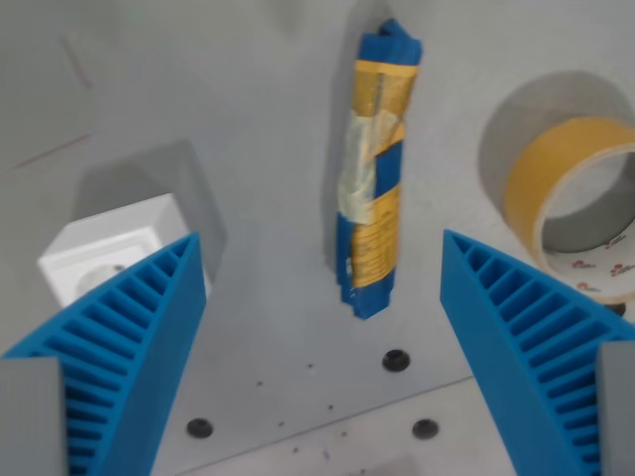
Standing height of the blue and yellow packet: 3.8 cm
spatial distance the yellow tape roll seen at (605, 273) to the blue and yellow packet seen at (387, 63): 17.0 cm
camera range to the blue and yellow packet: 27.7 cm
